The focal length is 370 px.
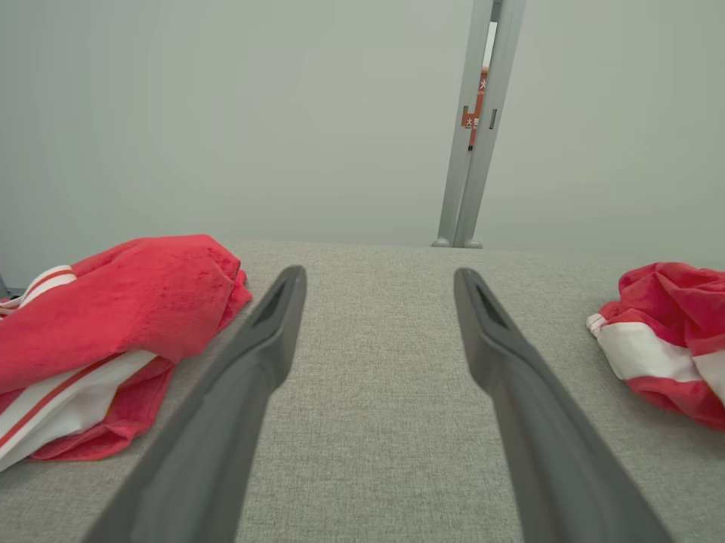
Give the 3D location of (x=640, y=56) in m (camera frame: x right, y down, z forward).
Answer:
(0.473, -0.368, 0.592)

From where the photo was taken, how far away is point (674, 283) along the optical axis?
0.247 metres

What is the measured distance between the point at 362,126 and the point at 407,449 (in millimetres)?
564

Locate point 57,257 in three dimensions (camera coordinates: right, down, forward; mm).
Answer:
(-644, -30, 771)

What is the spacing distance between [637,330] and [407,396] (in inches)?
6.25

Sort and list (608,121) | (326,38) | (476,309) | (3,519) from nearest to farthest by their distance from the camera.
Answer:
(476,309), (3,519), (326,38), (608,121)

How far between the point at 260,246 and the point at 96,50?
1.574 feet

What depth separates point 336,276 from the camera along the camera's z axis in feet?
1.231

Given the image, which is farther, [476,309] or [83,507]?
[83,507]

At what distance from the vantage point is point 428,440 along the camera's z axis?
223 mm

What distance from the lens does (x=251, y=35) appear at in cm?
57.4

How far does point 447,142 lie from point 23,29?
28.68 inches

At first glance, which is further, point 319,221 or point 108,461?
point 319,221

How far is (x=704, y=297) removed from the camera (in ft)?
0.710

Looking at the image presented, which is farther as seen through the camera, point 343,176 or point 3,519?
point 343,176

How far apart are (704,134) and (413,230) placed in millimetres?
578

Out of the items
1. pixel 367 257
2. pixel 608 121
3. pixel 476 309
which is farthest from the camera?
pixel 608 121

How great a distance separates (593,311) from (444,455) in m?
0.219

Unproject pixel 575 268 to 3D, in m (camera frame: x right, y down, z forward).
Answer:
(0.245, -0.003, 0.419)

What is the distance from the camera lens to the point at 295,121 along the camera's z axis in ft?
2.109

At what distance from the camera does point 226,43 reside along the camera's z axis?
1.900 ft

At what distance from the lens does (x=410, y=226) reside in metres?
0.749

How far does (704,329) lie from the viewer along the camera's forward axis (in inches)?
8.62
